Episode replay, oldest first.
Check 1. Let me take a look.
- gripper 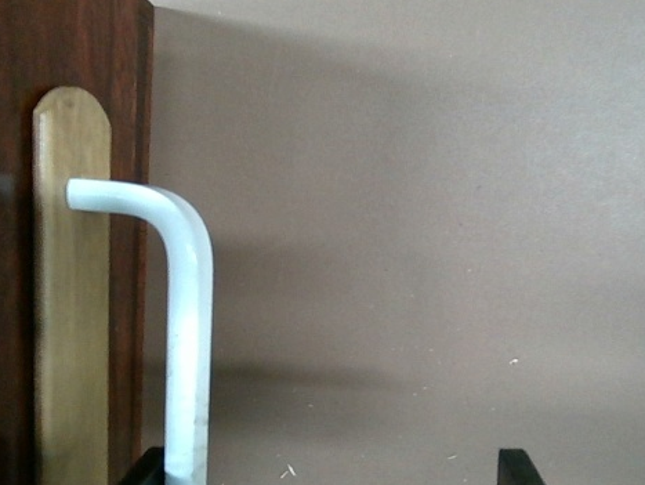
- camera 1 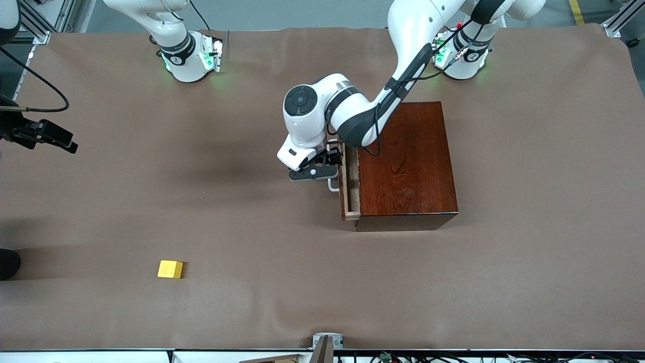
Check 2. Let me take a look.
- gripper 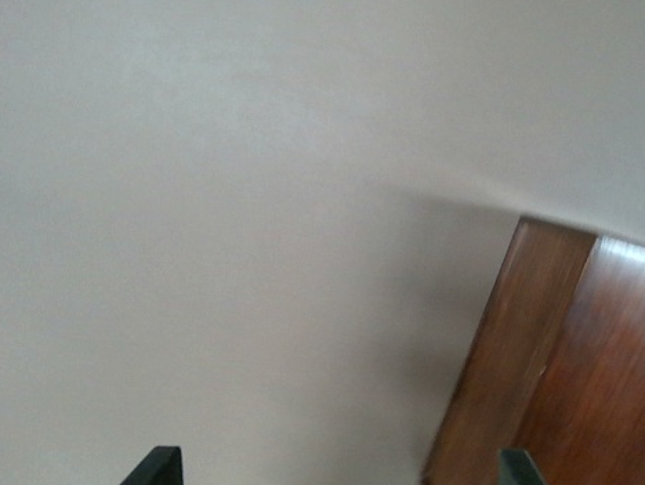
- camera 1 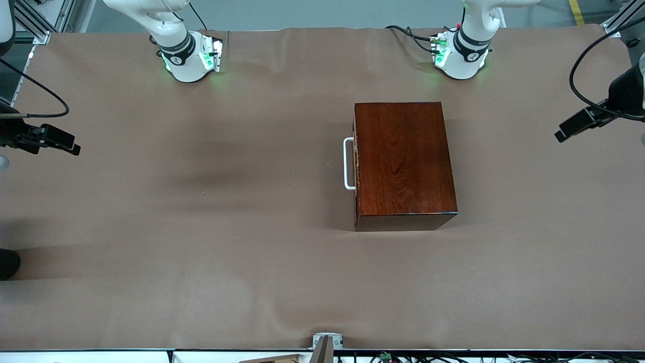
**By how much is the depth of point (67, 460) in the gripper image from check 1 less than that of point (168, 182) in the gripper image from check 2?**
18.7 inches

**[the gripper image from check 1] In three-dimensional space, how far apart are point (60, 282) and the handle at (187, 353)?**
1.6 inches

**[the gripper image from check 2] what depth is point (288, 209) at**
24.2 inches

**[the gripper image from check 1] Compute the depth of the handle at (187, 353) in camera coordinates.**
5.1 inches

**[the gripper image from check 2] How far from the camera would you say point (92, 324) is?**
25.7 inches

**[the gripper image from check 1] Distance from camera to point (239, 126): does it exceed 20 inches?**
nope

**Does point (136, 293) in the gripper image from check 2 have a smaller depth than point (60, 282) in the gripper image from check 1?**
nope

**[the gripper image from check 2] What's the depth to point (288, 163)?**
23.9 inches

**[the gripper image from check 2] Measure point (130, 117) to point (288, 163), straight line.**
7.1 inches

